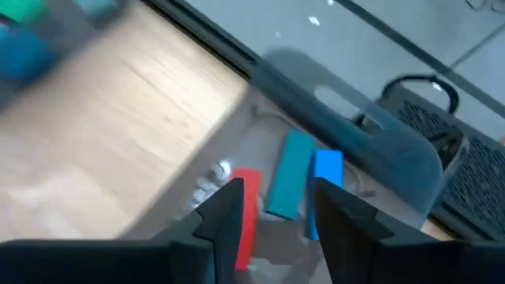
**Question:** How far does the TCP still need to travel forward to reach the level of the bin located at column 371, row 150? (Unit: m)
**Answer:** About 0.094 metres

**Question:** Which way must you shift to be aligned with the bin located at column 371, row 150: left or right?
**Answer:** Right

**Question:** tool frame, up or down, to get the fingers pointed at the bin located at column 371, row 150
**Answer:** Down

